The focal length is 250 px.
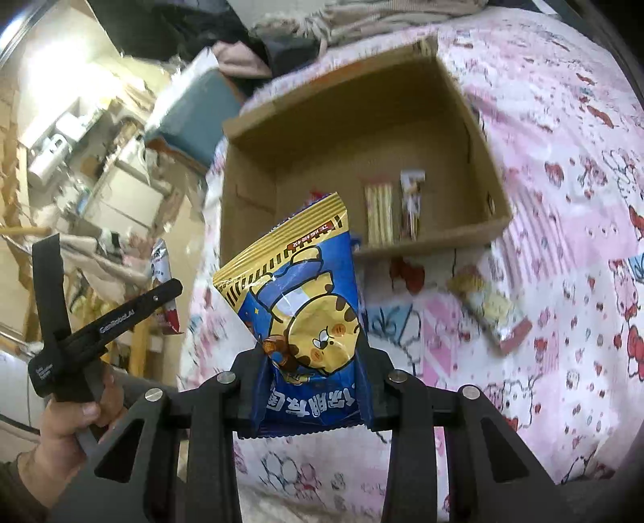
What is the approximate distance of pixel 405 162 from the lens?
264 millimetres

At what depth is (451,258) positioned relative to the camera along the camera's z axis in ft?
0.749

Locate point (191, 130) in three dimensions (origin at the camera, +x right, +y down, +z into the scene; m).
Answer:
(-0.325, -0.372, 0.537)

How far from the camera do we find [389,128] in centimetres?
27.6

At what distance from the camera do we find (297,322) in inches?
3.71

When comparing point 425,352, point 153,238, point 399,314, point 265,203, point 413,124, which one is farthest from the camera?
point 153,238

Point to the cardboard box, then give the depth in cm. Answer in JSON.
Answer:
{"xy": [489, 161], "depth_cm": 13.8}

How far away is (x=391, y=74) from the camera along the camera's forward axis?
0.188m

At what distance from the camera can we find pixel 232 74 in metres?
0.697

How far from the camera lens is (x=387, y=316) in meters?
0.243

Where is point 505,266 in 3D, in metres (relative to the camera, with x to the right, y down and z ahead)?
(0.190, -0.001, 0.189)

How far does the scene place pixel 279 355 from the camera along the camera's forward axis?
9.3cm

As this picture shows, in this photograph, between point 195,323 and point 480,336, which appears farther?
point 195,323

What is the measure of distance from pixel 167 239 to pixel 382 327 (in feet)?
7.118

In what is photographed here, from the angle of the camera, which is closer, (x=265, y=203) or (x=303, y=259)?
(x=303, y=259)

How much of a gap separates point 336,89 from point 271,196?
186 mm

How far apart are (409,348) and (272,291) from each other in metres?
0.173

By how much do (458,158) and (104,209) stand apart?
273.9 cm

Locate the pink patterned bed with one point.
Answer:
(564, 201)
